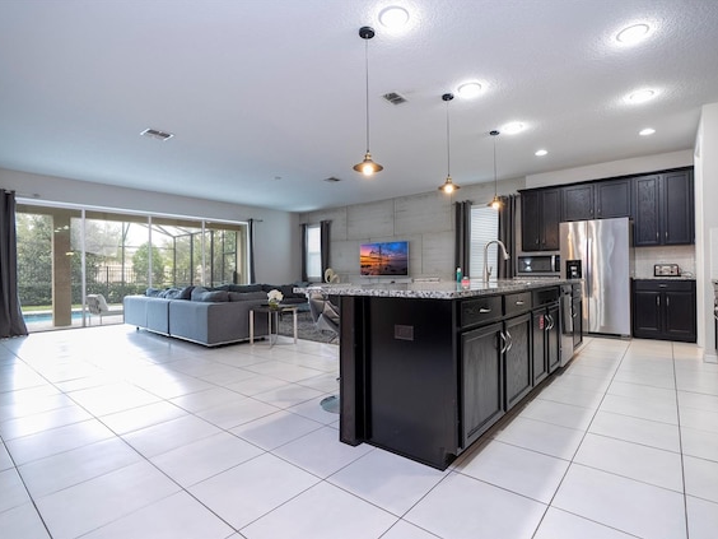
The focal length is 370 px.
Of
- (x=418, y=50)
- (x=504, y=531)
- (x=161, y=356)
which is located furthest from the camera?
(x=161, y=356)

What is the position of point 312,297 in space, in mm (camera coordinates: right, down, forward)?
(-390, 237, 3175)

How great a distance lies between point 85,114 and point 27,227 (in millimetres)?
4000

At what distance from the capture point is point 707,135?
379cm

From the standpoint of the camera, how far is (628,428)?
2.36 metres

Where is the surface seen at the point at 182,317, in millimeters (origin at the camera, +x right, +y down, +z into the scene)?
(-2534, 696, 5453)

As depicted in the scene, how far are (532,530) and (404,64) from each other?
10.5 ft

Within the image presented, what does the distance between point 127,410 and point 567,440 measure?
308 cm

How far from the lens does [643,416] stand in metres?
2.56

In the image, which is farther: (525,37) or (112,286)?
(112,286)

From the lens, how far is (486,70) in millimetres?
3172

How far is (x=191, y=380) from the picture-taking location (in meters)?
3.66

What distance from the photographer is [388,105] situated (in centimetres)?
384

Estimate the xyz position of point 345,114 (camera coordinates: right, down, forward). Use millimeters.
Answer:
(-141, -1701, 4078)

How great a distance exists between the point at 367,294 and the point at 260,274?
8479 mm

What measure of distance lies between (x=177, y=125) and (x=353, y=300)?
354cm

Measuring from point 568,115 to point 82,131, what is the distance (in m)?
5.72

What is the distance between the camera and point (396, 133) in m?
4.62

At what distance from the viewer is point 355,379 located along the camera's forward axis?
2.26 meters

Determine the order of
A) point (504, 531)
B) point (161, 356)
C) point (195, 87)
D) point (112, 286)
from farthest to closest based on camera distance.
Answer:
point (112, 286) → point (161, 356) → point (195, 87) → point (504, 531)

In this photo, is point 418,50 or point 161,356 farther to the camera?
point 161,356

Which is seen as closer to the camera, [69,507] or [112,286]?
[69,507]

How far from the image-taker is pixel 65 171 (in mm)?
6412
